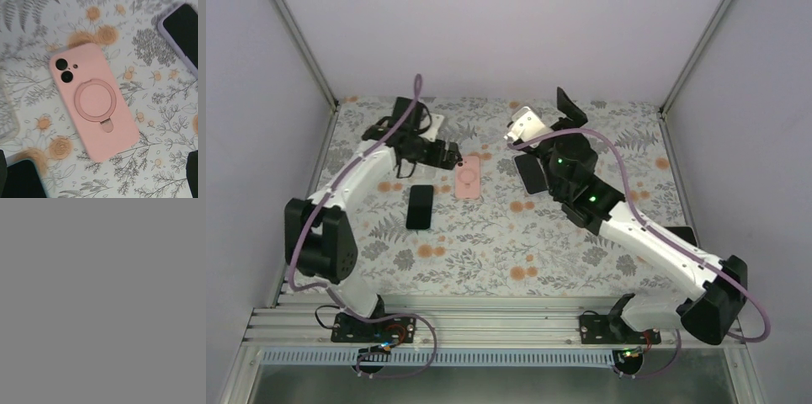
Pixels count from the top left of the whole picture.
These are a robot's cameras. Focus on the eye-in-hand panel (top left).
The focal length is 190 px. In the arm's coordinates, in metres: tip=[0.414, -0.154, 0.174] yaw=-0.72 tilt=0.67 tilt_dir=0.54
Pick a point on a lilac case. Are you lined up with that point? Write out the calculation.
Lilac case: at (182, 58)
Spot straight below the gripper: (68, 141)
Gap right in the picture: about 0.177 m
Gap up in the picture: about 0.122 m
Picture right, in the arm's axes = (cos(yaw), sin(yaw)) = (cos(-0.72), sin(-0.72)) = (0.752, -0.659)
Picture up, in the arm's axes = (-sin(yaw), cos(yaw)) = (0.659, 0.752)
Move = gap right * picture right + gap up * picture up = 0.177 * (0.752, -0.659) + 0.122 * (0.659, 0.752) = (0.214, -0.025) m
Target = tip + move = (0.414, -0.154) + (0.214, -0.025) = (0.628, -0.179) m
Distance to move = sqrt(0.214^2 + (-0.025)^2) = 0.215 m
Lined up (within 0.02 m)? 0.215 >= 0.02, so no
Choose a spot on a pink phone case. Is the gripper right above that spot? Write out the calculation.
Pink phone case: at (95, 101)
Spot straight below the gripper: (68, 141)
Gap right in the picture: about 0.033 m
Gap up in the picture: about 0.050 m
Picture right, in the arm's axes = (cos(yaw), sin(yaw)) = (cos(-0.72), sin(-0.72)) = (0.752, -0.659)
Picture up, in the arm's axes = (-sin(yaw), cos(yaw)) = (0.659, 0.752)
Move = gap right * picture right + gap up * picture up = 0.033 * (0.752, -0.659) + 0.050 * (0.659, 0.752) = (0.058, 0.016) m
Target = tip + move = (0.414, -0.154) + (0.058, 0.016) = (0.472, -0.138) m
Distance to move = sqrt(0.058^2 + 0.016^2) = 0.060 m
Lined up (within 0.02 m)? 0.060 >= 0.02, so no
